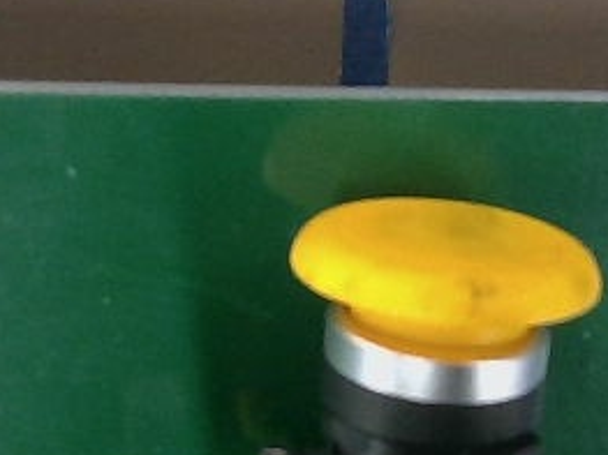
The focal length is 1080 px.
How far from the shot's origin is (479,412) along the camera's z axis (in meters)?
0.14

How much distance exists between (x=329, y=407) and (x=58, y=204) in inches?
1.89

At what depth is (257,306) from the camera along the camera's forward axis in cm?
16.1

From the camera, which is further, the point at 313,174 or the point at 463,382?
the point at 313,174

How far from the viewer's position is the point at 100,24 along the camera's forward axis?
8.57 inches

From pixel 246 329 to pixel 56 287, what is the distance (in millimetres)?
28

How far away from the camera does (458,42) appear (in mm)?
227

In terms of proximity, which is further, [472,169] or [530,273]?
[472,169]

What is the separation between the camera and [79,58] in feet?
0.72

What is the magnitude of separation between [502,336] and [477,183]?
1.21 inches

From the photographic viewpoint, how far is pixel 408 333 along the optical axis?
140mm

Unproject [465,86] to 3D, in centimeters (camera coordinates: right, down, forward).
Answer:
(3.5, -3.0, 22.9)

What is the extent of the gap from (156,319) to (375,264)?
37 mm

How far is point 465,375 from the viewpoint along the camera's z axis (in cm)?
13.7

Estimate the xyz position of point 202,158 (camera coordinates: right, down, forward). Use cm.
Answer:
(-1.5, -1.0, 15.7)

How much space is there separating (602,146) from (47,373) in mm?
90

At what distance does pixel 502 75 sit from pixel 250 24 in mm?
55

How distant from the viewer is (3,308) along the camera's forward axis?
0.15 meters

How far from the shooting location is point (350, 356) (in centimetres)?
14.2

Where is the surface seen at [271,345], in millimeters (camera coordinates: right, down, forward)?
(-5, 18, 162)
